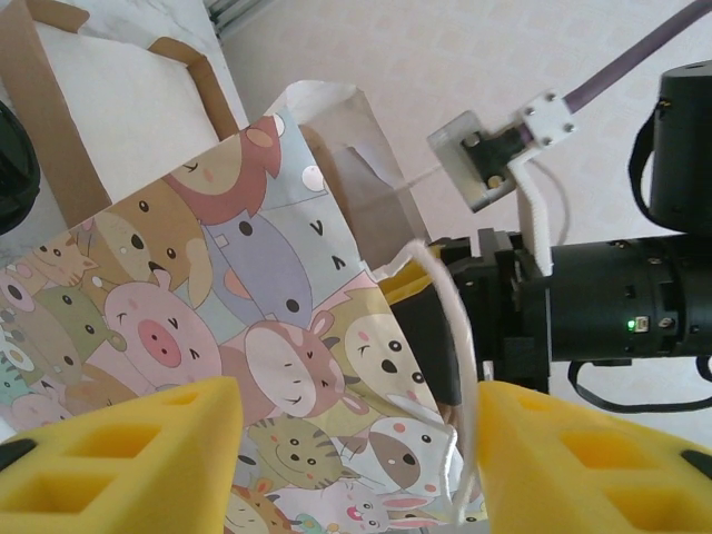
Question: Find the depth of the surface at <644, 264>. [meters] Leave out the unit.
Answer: 0.185

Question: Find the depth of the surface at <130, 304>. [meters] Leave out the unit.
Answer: 0.194

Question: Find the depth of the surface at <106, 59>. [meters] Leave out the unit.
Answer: 0.396

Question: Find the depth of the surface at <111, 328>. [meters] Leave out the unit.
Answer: 0.203

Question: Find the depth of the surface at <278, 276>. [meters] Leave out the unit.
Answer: 0.167

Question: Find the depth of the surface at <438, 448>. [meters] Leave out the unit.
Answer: 0.182

